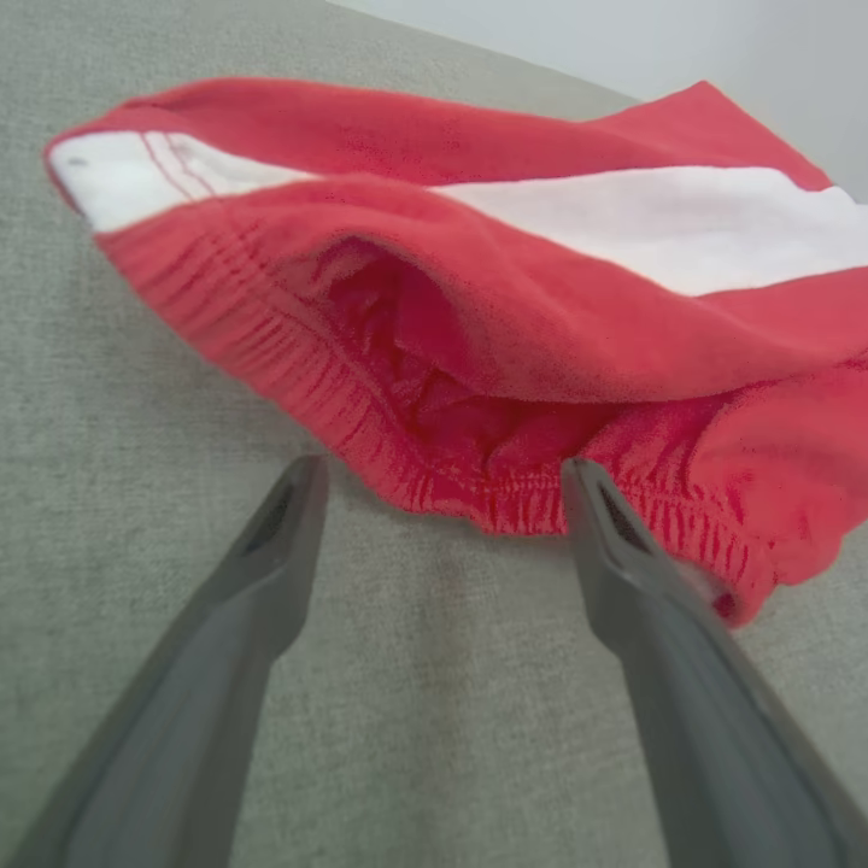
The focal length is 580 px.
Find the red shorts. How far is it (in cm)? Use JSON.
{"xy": [567, 338], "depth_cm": 11.2}
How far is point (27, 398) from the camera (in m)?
0.119
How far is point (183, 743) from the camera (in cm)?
6.1
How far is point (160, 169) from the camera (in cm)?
9.4
